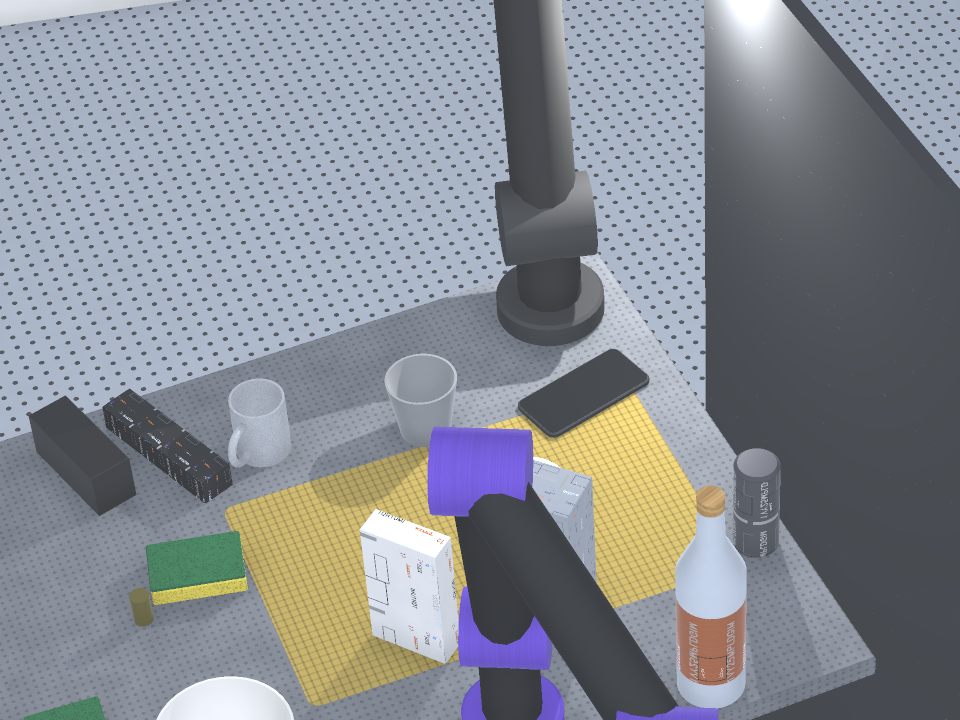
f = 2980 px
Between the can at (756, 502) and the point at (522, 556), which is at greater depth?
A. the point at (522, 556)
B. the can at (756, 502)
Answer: B
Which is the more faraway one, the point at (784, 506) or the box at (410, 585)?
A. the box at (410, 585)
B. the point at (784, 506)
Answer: B
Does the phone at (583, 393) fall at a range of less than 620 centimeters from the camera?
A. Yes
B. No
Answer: A
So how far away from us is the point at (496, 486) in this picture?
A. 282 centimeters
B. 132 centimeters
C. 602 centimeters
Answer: A
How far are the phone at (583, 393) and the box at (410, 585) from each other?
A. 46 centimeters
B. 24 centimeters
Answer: A
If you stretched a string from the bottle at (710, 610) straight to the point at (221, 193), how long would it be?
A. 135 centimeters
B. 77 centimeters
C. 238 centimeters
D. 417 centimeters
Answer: C
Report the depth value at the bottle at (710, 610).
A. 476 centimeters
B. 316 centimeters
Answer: B
